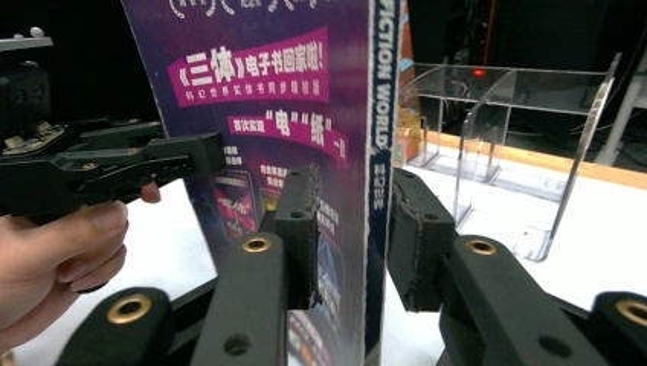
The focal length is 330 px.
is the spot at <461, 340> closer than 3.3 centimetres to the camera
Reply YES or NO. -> NO
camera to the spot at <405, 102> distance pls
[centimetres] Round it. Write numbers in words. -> forty-two centimetres
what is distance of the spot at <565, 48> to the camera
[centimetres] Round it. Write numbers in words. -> one hundred thirty-eight centimetres
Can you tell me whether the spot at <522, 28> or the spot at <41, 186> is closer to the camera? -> the spot at <41, 186>
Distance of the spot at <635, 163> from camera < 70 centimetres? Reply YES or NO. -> NO
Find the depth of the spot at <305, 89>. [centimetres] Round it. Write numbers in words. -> thirteen centimetres
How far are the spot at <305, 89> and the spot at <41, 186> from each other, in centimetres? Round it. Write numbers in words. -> fourteen centimetres
